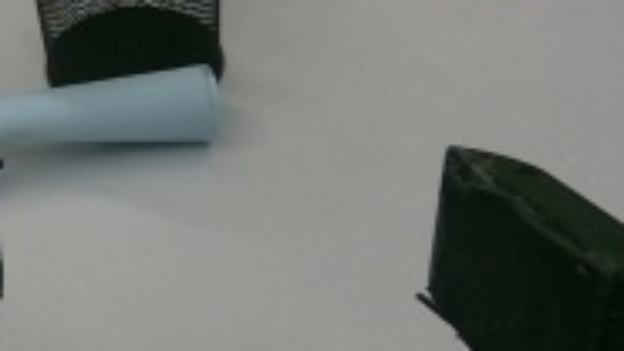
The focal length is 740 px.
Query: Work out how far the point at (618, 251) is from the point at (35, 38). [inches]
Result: I get 12.7 inches.
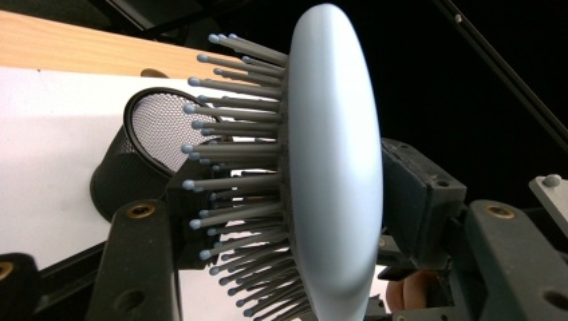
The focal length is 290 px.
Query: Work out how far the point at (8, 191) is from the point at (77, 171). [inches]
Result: I get 1.8 inches.
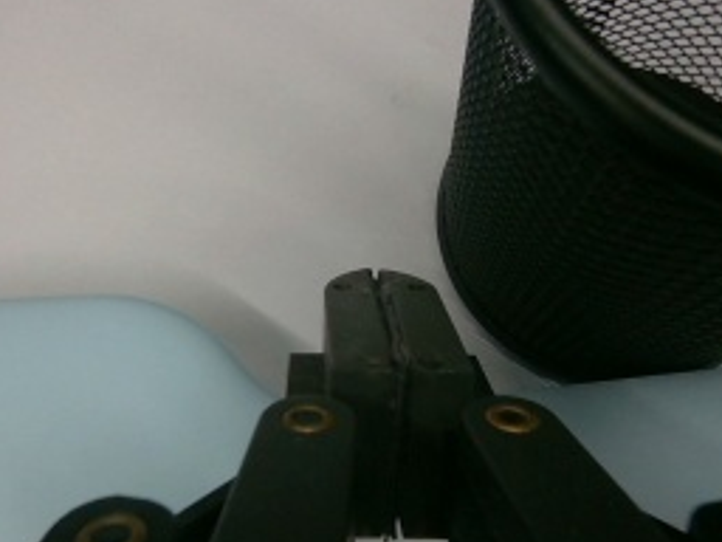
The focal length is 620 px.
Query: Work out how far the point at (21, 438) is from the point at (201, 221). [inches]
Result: I get 3.1 inches.
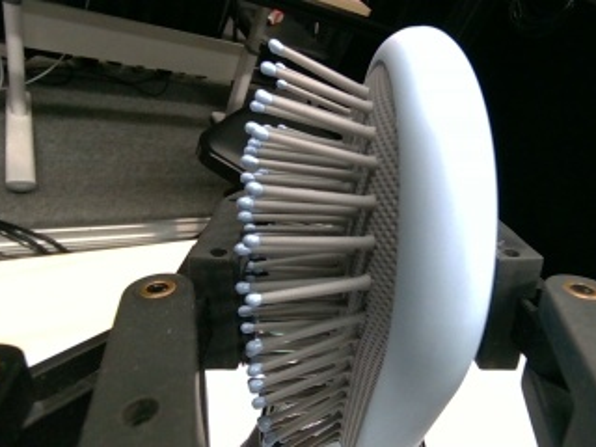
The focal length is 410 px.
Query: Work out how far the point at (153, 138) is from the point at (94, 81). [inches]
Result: I get 16.9 inches.
